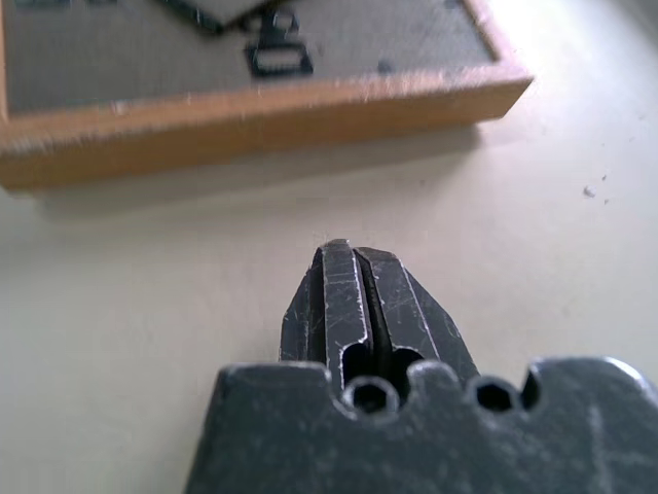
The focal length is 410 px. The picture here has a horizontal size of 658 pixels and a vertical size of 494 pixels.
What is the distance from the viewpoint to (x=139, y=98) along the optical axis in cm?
12.7

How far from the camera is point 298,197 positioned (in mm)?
140

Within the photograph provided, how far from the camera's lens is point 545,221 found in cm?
15.3

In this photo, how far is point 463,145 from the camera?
0.538 feet

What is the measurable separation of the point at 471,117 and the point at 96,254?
0.478ft

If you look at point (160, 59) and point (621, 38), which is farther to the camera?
point (621, 38)

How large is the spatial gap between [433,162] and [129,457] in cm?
13.7

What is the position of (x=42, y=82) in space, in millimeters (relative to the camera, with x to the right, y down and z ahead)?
(-86, -50, 123)

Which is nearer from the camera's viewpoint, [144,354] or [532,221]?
[144,354]

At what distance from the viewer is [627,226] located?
6.22 inches

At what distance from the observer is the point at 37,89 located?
0.122 metres

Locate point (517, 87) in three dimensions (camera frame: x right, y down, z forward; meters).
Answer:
(0.075, -0.062, 0.156)

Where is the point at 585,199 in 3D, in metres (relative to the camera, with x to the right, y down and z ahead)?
(0.105, -0.019, 0.162)

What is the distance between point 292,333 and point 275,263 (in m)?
0.059

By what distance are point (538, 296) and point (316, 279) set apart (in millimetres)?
96

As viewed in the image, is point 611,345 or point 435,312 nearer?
point 435,312

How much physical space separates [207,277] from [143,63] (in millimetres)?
75

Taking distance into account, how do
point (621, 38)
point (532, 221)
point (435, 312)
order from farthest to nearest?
point (621, 38)
point (532, 221)
point (435, 312)

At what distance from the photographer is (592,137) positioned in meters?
0.178

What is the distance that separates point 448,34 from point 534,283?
0.339ft

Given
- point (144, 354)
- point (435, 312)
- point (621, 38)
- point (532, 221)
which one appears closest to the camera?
point (435, 312)

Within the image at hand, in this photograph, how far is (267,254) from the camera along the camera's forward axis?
128 millimetres

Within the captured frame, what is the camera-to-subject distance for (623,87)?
7.71 inches
